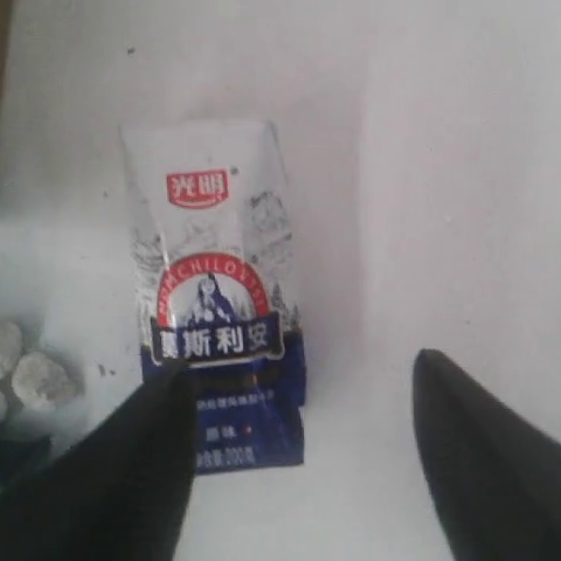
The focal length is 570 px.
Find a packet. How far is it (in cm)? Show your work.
Position in the image: (209, 224)
Opposite edges: (202, 122), (233, 470)
Apparent size = sqrt((233 - 202)**2 + (470 - 122)**2) = 349 px
True size ~ 10.1 cm
Depth = focal length * true size / apparent size = 570 * 10.1 / 349 = 16.5 cm
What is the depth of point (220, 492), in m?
0.213
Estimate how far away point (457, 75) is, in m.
0.214
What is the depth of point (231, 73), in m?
0.210
